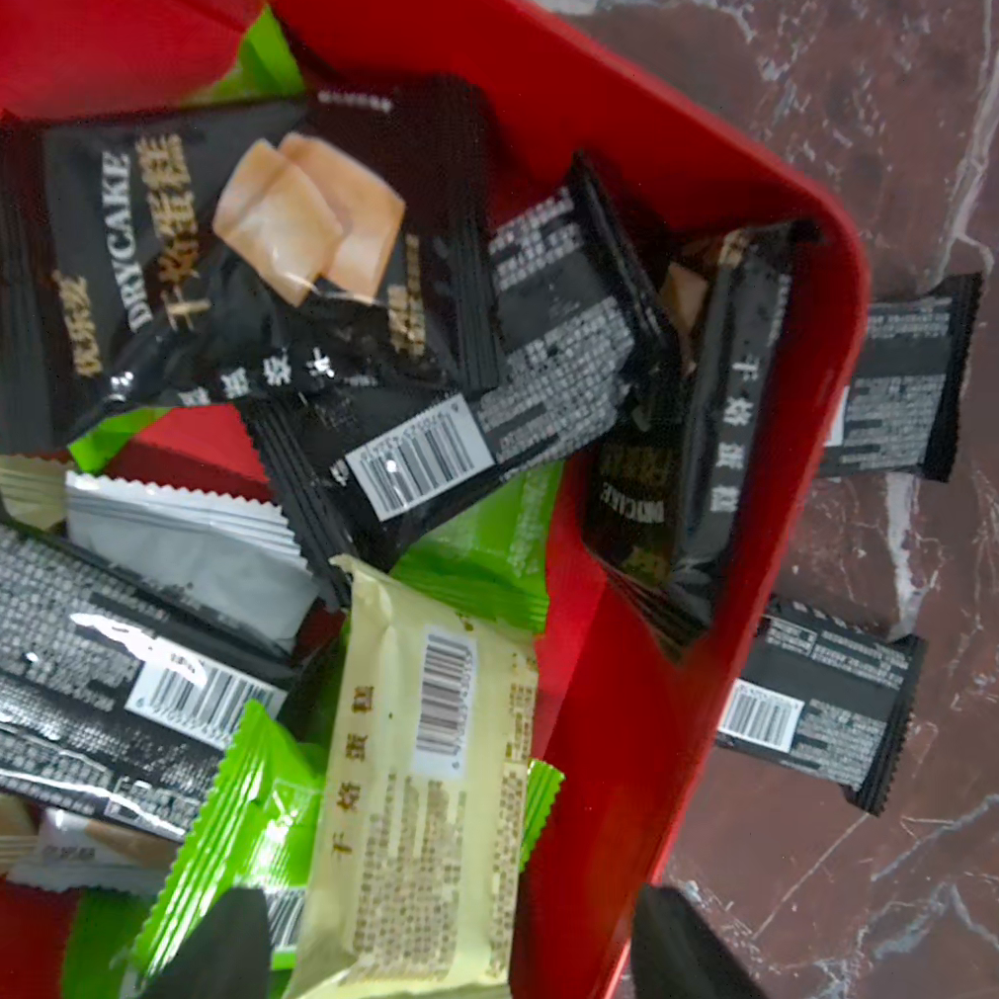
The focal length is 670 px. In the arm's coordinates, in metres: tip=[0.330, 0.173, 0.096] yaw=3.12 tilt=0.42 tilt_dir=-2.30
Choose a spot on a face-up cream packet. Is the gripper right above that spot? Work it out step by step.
Face-up cream packet: at (401, 972)
Going straight down, the gripper lands at: (409, 815)
Error right in the picture ≈ -0.003 m
Error up in the picture ≈ -0.025 m
Picture right, in the arm's axes = (cos(yaw), sin(yaw)) = (cos(3.12), sin(3.12)) = (-1.000, 0.022)
Picture up, in the arm's axes = (-sin(yaw), cos(yaw)) = (-0.022, -1.000)
Move = error right × picture right + error up × picture up = -0.003 × (-1.000, 0.022) + (-0.025) × (-0.022, -1.000) = (0.004, 0.025) m
Goal = tip + move = (0.330, 0.173) + (0.004, 0.025) = (0.334, 0.198) m
Length of the move = √(0.004² + 0.025²) = 0.025 m
Lined up (within 0.02 m)? 0.025 ≥ 0.02, so no
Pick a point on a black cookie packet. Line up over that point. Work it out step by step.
Black cookie packet: at (816, 712)
Going straight down, the gripper lands at: (409, 815)
Error right in the picture ≈ 0.130 m
Error up in the picture ≈ -0.011 m (measured in the arm's xy plane; from this camera angle, the point appears above the landing spot)
Picture right, in the arm's axes = (cos(yaw), sin(yaw)) = (cos(3.12), sin(3.12)) = (-1.000, 0.022)
Picture up, in the arm's axes = (-sin(yaw), cos(yaw)) = (-0.022, -1.000)
Move = error right × picture right + error up × picture up = 0.130 × (-1.000, 0.022) + (-0.011) × (-0.022, -1.000) = (-0.130, 0.014) m
Goal = tip + move = (0.330, 0.173) + (-0.130, 0.014) = (0.200, 0.187) m
Length of the move = √((-0.130)² + 0.014²) = 0.131 m
Lined up to begin with (within 0.02 m)? 0.131 ≥ 0.02, so no
